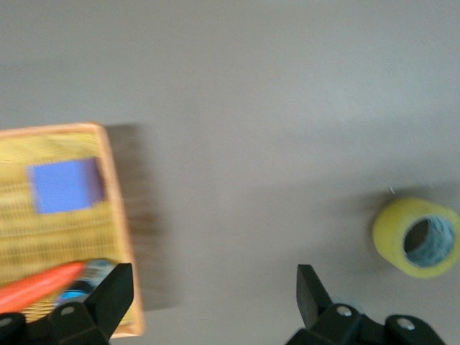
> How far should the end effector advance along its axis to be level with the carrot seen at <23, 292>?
about 21.4 centimeters
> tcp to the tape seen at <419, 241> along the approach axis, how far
about 25.5 centimeters
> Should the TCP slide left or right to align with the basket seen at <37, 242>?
left
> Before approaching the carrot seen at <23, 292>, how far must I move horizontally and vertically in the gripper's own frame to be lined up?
left 28.4 centimeters, then down 12.2 centimeters
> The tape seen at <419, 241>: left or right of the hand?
right
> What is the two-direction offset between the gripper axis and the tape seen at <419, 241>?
right 29.7 centimeters, then down 6.1 centimeters
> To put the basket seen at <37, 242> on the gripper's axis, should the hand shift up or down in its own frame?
down
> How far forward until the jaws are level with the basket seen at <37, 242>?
about 24.0 centimeters
